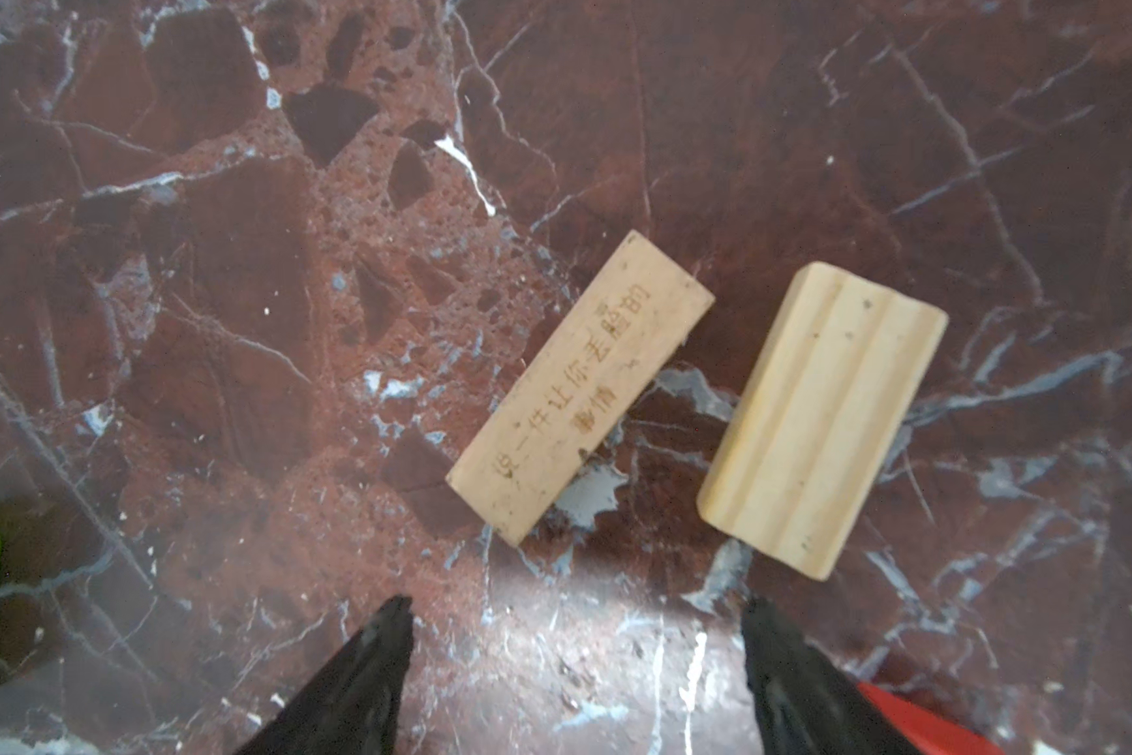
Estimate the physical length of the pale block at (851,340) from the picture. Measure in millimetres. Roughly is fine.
60 millimetres

